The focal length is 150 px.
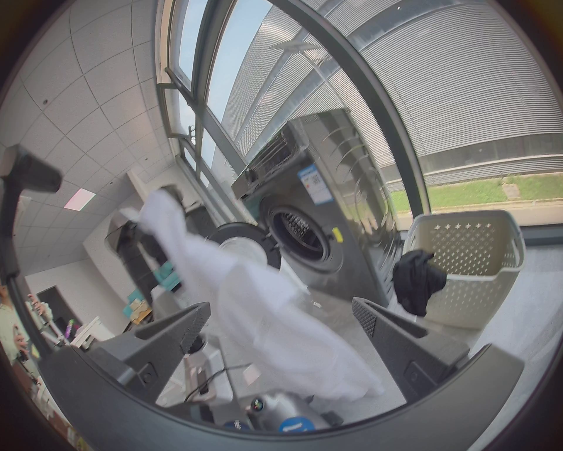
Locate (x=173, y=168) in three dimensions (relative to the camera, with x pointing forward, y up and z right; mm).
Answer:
(3752, 1642, -3112)

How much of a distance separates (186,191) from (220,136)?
317.4 centimetres

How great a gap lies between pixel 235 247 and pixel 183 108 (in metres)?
2.71

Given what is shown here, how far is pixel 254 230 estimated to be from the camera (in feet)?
2.62

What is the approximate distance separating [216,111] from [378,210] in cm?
181.9

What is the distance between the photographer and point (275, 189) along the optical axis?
542 millimetres

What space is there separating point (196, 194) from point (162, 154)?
4.815 feet

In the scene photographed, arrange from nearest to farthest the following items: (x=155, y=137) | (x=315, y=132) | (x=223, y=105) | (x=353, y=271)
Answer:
1. (x=315, y=132)
2. (x=353, y=271)
3. (x=223, y=105)
4. (x=155, y=137)

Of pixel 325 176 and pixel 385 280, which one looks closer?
pixel 325 176

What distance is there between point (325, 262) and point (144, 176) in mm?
4694

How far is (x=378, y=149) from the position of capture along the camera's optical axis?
22.45 inches

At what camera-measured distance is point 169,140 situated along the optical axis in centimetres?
267.0

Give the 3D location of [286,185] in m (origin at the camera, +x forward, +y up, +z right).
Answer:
(0.486, 0.129, 0.023)

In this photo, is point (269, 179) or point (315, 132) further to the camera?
point (269, 179)

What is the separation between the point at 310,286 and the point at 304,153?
83.6 centimetres

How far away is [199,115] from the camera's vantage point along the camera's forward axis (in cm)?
141.0

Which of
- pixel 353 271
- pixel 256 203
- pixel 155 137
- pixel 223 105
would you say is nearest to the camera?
pixel 353 271

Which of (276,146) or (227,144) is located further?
(227,144)

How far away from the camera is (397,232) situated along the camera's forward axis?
0.67 meters

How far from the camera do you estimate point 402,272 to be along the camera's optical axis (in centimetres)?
33.5

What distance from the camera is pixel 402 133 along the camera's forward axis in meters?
0.43

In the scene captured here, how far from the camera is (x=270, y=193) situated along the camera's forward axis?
58.4 centimetres

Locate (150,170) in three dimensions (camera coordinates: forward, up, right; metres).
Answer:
(3.080, 1.410, -3.370)
